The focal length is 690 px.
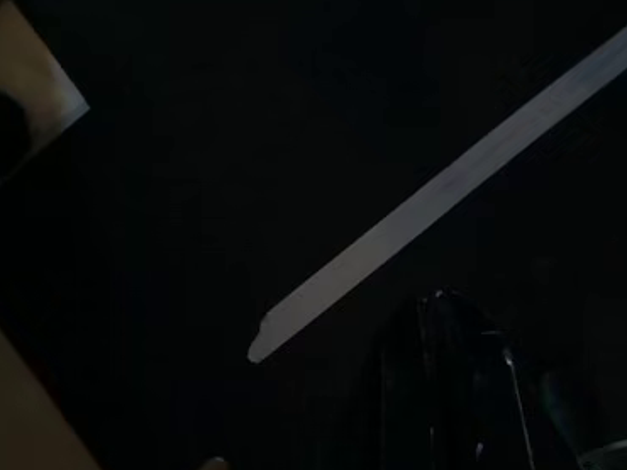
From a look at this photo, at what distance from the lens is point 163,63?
2.162ft

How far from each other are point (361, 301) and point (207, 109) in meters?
0.23

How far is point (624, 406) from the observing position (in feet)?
1.89

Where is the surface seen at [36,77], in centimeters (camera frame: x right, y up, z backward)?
(-26.0, 14.9, -68.3)

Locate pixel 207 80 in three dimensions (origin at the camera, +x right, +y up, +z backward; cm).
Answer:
(-9.7, 14.2, -65.2)

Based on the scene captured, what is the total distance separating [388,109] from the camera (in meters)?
0.62

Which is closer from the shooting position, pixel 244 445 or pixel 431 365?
pixel 431 365

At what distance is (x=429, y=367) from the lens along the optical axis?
8.1 cm

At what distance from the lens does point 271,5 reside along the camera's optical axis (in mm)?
644

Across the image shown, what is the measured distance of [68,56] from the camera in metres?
0.68

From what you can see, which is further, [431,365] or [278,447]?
[278,447]

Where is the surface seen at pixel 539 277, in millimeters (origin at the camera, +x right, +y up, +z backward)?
(200, -38, -590)

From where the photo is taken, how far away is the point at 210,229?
642 millimetres

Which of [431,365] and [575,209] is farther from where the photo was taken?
[575,209]

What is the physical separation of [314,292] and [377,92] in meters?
0.19

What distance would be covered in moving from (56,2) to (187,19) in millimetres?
129

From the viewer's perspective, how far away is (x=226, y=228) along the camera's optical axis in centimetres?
63.8

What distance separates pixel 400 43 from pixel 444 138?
97 millimetres

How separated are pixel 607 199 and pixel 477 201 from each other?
11.5 centimetres

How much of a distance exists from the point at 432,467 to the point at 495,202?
1.827 ft

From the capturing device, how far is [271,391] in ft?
2.05
